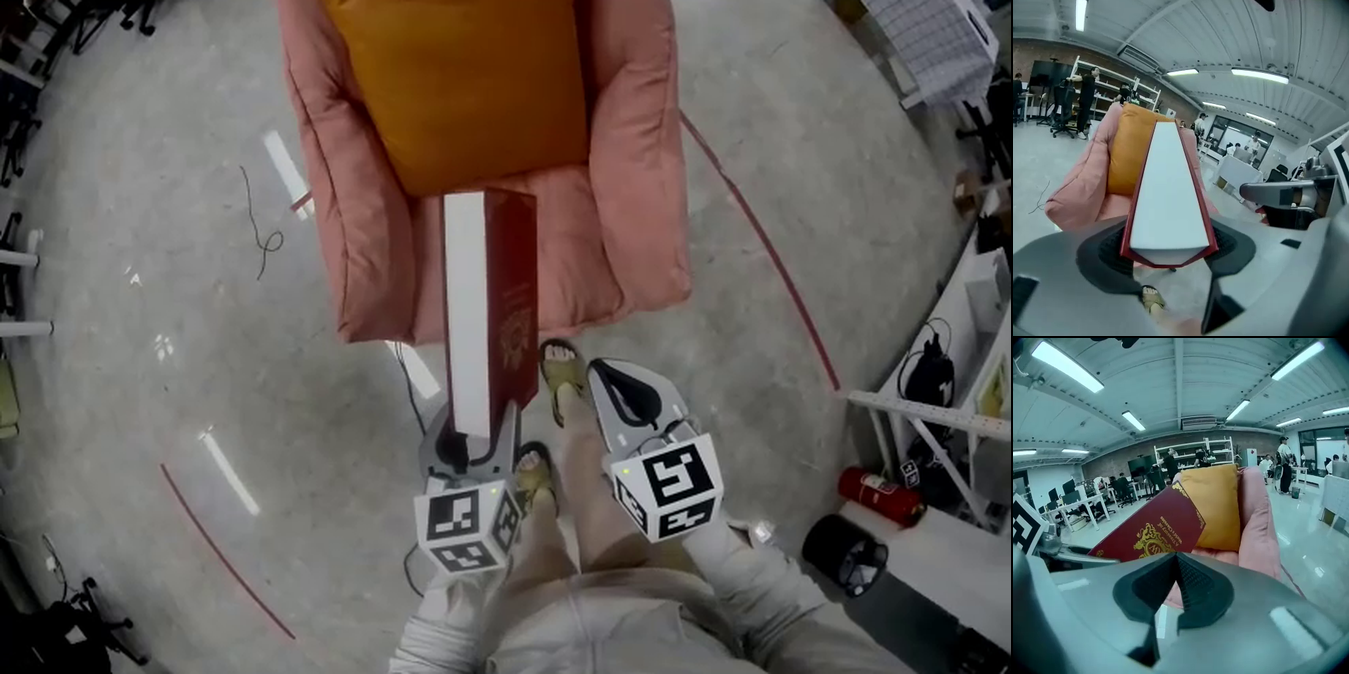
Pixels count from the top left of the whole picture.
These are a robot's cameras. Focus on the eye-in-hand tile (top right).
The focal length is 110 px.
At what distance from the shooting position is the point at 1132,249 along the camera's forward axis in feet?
0.208

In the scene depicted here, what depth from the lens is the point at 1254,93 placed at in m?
2.612

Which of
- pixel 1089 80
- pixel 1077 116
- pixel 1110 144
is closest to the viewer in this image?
pixel 1110 144

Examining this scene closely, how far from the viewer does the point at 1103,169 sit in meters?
0.375

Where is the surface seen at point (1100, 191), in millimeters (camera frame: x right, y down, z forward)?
(-296, 92, 331)

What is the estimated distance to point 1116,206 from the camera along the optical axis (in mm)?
390

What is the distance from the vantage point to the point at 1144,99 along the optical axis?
129.26 inches

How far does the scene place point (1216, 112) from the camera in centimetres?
523.4

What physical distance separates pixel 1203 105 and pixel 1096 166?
5.787 meters

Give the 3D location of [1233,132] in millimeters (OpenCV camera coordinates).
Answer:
(2580, -1700, 4807)

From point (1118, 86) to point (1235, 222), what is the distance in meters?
4.191

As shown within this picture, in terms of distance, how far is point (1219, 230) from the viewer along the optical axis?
78 mm

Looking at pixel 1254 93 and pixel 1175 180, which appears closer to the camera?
pixel 1175 180

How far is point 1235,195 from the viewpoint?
2371 millimetres

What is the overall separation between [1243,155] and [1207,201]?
212.5 cm

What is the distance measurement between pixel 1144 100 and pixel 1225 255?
14.510ft

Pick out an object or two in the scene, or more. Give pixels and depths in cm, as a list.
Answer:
- book (1169,195): 9.2 cm

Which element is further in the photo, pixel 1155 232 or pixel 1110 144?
pixel 1110 144
